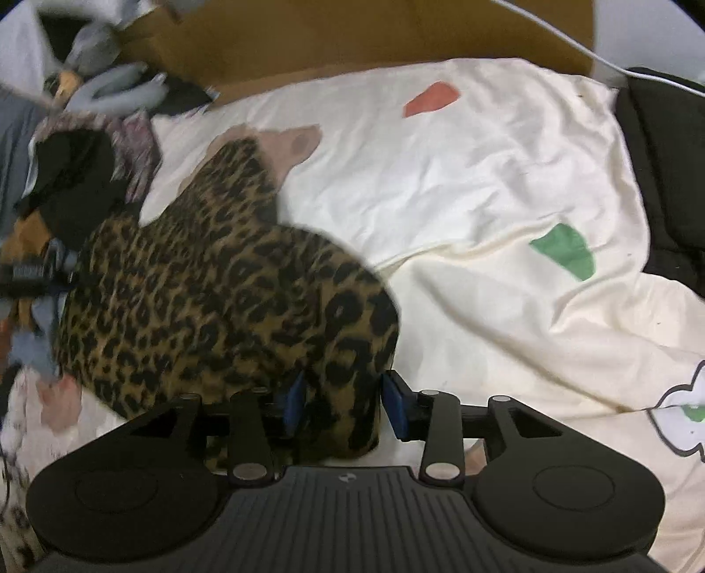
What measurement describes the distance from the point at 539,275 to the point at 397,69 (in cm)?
35.7

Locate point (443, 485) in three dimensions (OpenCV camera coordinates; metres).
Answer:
(0.019, 0.036, 0.055)

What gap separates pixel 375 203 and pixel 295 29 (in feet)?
1.419

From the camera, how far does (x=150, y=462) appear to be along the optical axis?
0.175 feet

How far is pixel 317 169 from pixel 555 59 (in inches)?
13.99

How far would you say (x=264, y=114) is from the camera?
16.76 inches

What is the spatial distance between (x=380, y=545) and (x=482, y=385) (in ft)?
0.579

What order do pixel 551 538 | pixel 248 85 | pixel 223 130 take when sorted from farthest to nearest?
pixel 248 85 → pixel 223 130 → pixel 551 538

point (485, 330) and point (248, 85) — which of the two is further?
point (248, 85)

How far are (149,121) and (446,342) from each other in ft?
2.156

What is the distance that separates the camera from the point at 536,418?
0.077 meters

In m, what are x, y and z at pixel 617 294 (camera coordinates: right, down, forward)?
(0.195, -0.005, 0.179)

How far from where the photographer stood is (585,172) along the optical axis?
0.728 feet

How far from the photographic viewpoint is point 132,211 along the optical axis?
1.418 ft

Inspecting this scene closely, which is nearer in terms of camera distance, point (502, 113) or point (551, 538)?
point (551, 538)

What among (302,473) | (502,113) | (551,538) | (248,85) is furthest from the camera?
(248,85)

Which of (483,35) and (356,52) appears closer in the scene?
(483,35)

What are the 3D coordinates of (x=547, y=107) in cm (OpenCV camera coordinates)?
(21.1, -20.6, 25.6)

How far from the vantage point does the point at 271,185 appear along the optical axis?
0.315m

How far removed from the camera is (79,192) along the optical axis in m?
0.441

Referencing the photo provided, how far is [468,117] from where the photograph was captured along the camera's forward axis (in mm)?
291

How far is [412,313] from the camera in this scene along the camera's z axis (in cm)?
23.9

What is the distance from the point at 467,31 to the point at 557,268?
14.08 inches
